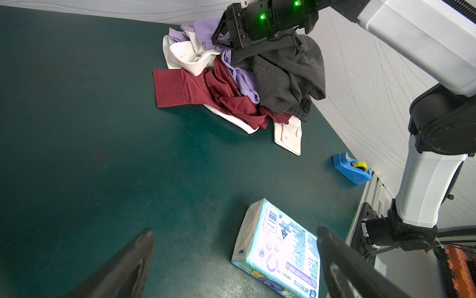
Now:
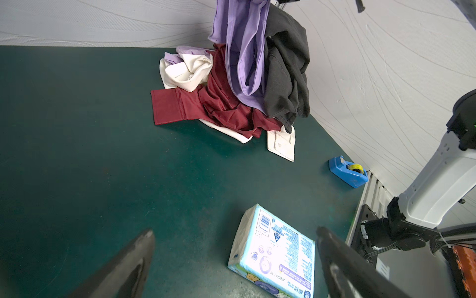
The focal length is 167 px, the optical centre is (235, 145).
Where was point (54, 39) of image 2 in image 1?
[44, 1]
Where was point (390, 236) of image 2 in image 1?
[393, 237]
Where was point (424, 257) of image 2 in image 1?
[418, 256]
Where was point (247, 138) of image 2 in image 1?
[253, 129]
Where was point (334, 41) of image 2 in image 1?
[348, 31]
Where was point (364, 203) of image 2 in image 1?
[365, 200]
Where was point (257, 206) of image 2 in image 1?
[264, 201]
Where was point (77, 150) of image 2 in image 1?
[71, 130]
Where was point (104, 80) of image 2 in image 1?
[101, 54]
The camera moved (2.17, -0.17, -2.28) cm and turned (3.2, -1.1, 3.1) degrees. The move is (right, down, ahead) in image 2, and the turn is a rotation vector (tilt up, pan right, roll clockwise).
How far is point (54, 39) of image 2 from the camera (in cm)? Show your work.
Match in image 1: (44, 1)
Lens distortion: small, but non-square pixels can throw off triangulation
Estimated depth ~ 32.9 cm
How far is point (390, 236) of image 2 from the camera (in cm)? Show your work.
Match in image 1: (393, 237)
Lens distortion: small, but non-square pixels can throw off triangulation
Estimated depth ~ 41.1 cm
